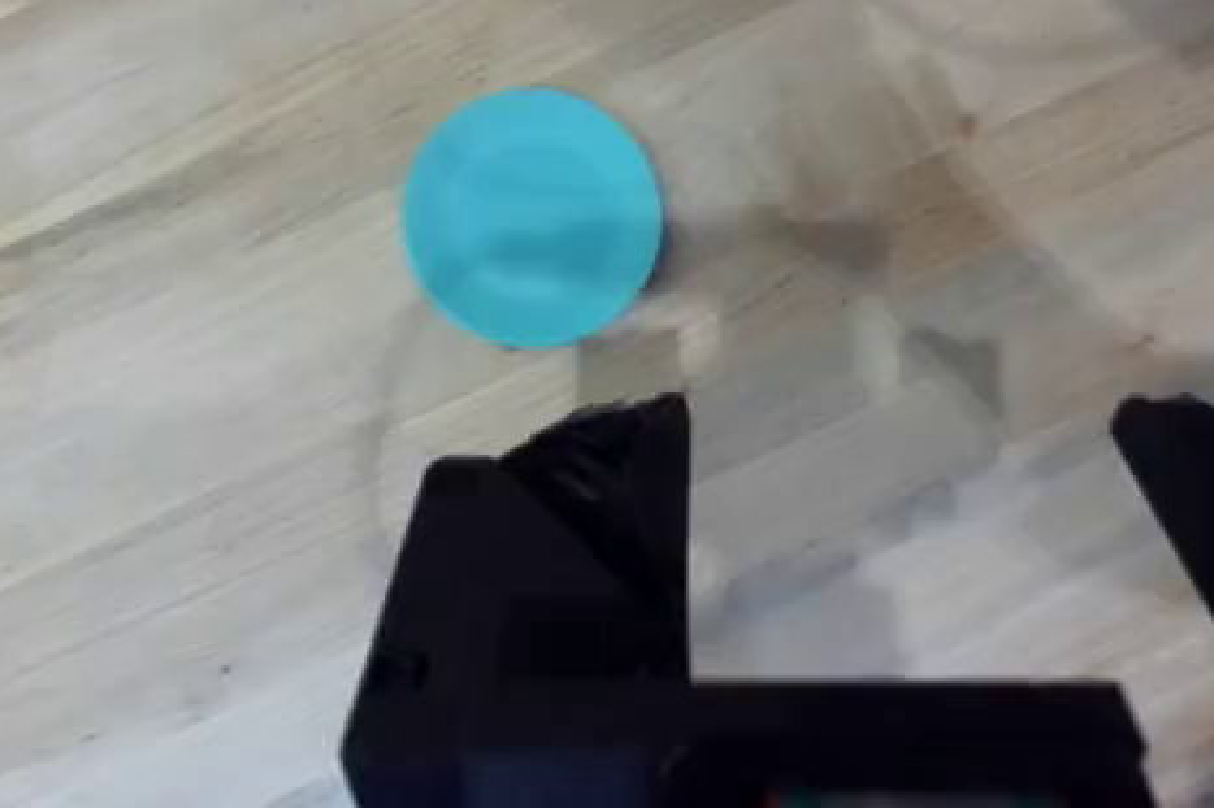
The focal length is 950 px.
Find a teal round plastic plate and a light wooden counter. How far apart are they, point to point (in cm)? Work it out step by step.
Teal round plastic plate: pixel (531, 211), depth ≈ 42.3 cm
Light wooden counter: pixel (152, 520), depth ≈ 42.4 cm
Offset in the image plane ≈ 21.9 cm
Depth offset = 42.4 − 42.3 = 0.1 cm
Distance = √(offset in the image plane² + depth offset²) = √(21.9² + 0.1²) = 21.9 cm
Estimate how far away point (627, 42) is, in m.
0.428
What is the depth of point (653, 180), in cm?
42.3
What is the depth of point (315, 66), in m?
0.423
